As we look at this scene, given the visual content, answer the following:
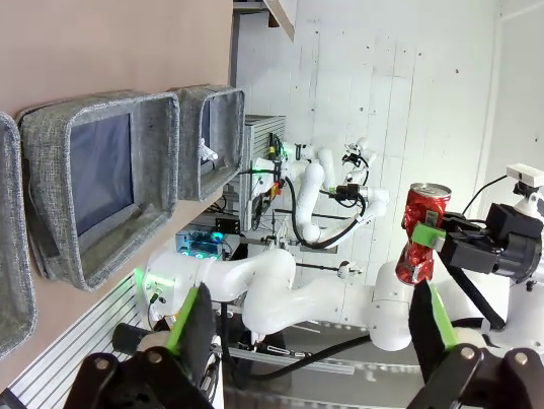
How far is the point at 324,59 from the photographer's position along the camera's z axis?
3308mm

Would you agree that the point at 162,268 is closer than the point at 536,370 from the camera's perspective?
No

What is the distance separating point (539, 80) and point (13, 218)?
9.400 ft

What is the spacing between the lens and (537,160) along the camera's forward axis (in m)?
2.09

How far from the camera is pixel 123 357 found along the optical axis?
854 mm

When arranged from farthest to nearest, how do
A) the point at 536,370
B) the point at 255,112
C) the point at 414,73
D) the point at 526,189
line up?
1. the point at 255,112
2. the point at 414,73
3. the point at 526,189
4. the point at 536,370

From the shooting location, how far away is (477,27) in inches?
110.37

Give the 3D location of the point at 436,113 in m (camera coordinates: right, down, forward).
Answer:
(1.549, -0.863, 3.170)

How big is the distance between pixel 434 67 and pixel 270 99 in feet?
5.33

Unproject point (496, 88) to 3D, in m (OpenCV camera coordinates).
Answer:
(2.061, -1.062, 2.823)

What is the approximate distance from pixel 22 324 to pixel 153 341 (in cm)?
30.7

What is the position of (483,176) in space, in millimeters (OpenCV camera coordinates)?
(2053, -269, 3158)

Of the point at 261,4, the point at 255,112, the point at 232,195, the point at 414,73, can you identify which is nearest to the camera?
the point at 232,195

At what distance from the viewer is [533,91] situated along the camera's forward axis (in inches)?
82.82

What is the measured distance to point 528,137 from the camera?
2228 millimetres

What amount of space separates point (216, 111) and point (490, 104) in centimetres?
305.4

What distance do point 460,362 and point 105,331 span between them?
2.914 ft

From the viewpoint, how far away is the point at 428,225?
40.1 cm

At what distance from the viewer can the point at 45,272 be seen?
0.41 meters

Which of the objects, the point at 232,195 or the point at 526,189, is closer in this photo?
the point at 526,189

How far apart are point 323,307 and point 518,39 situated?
280.7 cm

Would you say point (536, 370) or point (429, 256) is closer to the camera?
point (536, 370)

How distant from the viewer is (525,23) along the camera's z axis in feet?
6.89
